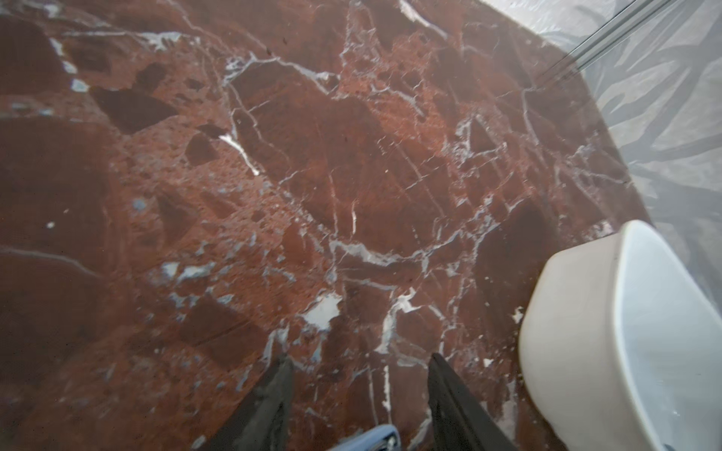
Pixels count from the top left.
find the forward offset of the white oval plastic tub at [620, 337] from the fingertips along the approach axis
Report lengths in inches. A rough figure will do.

1 inch.

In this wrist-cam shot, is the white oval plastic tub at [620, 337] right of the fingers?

Yes.

